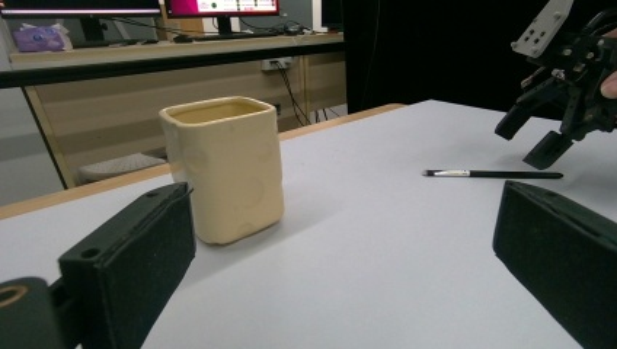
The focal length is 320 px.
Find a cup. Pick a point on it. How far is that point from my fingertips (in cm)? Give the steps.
Where the fingertips would meet: at (335, 195), depth ≈ 11.4 cm
Cup: at (221, 133), depth ≈ 23.1 cm
Ahead = object depth - fingertip depth = 23.1 - 11.4 = 11.7 cm
Right of the fingertips ≈ -7.3 cm
Down from the fingertips ≈ -3.8 cm
Total distance = sqrt(ahead^2 + right^2 + down^2) = sqrt(11.7^2 + (-7.3)^2 + (-3.8)^2) = 14.3 cm
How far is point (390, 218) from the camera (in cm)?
30.2
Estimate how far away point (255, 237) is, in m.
0.285
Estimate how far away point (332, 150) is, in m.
0.471
